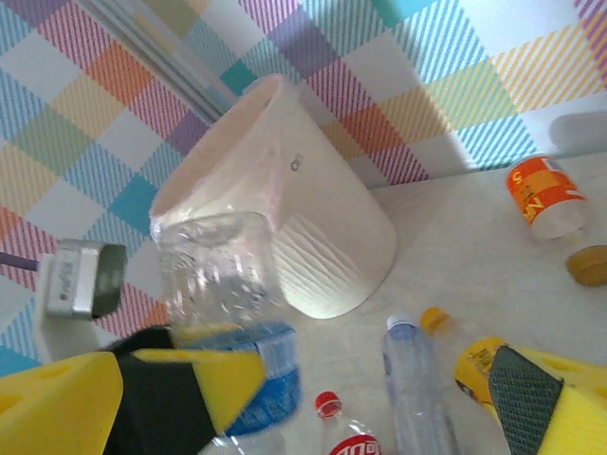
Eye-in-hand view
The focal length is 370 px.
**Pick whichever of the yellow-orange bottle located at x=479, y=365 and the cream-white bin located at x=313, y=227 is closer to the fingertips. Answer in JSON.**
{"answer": "yellow-orange bottle"}

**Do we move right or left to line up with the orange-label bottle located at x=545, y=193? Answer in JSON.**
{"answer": "right"}

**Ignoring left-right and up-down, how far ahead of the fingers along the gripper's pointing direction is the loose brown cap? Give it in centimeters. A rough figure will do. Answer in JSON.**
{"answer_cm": 22}

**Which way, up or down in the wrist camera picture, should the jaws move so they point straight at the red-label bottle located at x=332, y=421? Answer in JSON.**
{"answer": "down"}

